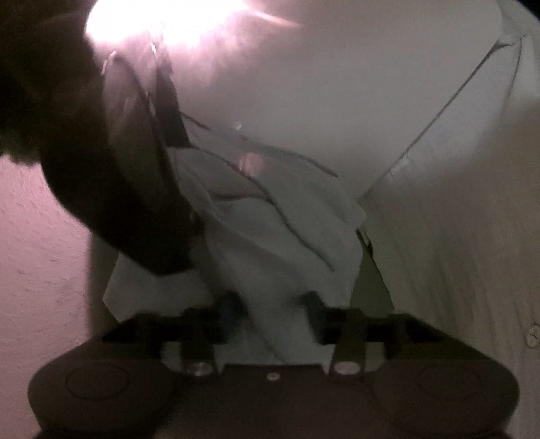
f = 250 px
- Estimate the extra distance from the camera to the surface at (475, 176) compared with the surface at (395, 331). (Unit: cm)
- 24.3 cm
- In terms of distance to the camera, which is greater: the surface at (432, 288) or the surface at (95, 265)?
- the surface at (432, 288)
- What distance is there between the surface at (475, 176) and the surface at (395, 331) (cm)?
- 40.5 cm
- how far behind the surface at (357, 334), depth-wise, is the surface at (398, 138) (cm)?
- 32.3 cm
- depth from camera for the surface at (390, 215)
(Unit: cm)
- 43.5 cm
